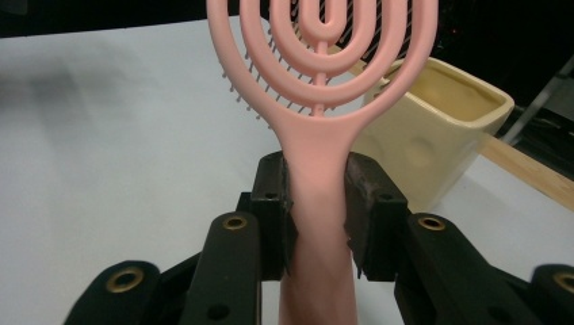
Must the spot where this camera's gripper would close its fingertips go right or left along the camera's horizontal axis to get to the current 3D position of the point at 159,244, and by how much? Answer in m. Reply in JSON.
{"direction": "left", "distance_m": 0.101}

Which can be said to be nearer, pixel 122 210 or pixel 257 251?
pixel 257 251

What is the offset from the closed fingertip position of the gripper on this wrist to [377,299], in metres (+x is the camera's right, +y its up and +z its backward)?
(0.054, -0.089, -0.091)

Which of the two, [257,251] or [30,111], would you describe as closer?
[257,251]

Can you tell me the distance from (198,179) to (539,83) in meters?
1.685

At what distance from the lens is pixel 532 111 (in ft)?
4.363

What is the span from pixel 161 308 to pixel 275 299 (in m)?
0.150

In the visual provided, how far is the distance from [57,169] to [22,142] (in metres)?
0.053

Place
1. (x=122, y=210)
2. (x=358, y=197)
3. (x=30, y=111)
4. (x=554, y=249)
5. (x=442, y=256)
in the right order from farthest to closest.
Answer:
(x=30, y=111) > (x=554, y=249) > (x=122, y=210) > (x=358, y=197) > (x=442, y=256)

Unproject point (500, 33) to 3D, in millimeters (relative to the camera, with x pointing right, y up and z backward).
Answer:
(1044, 630, -1426)

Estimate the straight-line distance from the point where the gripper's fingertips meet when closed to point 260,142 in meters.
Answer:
0.200

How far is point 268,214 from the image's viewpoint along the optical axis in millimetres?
74

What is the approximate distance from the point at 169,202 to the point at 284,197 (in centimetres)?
18.6

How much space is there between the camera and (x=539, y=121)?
60.41 inches

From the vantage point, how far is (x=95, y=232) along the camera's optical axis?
212 millimetres

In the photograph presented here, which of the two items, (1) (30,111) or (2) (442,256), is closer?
(2) (442,256)

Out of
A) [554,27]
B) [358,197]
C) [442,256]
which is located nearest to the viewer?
[442,256]

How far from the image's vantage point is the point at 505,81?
1.402 metres

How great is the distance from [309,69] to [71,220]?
222 mm

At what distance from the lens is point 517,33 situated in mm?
1353

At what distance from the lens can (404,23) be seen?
0.090m

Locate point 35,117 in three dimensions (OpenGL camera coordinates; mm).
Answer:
(-249, 45, -290)

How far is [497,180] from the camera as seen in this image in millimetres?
316

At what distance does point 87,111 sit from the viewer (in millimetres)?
308

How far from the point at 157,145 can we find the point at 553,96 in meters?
1.660

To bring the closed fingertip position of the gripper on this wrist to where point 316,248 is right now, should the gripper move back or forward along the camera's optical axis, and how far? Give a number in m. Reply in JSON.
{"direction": "back", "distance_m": 0.022}

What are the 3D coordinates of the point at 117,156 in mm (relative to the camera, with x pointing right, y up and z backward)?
(-155, 5, -268)
